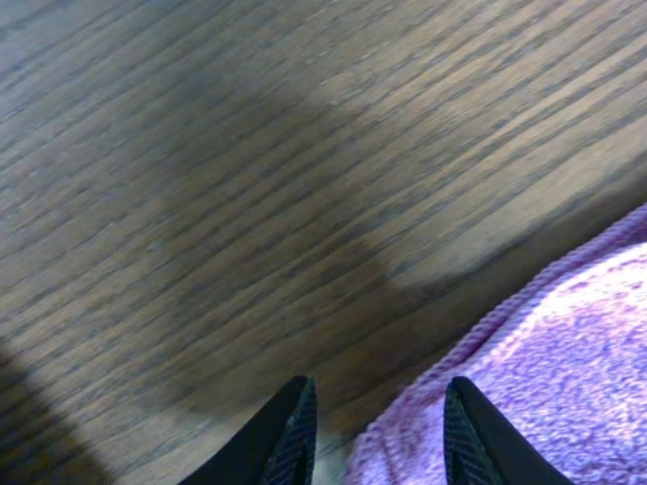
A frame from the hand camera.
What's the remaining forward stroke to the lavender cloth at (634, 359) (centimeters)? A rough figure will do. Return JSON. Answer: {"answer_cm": 2}
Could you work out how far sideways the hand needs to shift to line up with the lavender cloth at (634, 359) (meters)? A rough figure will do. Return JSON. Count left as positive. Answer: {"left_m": -0.07}
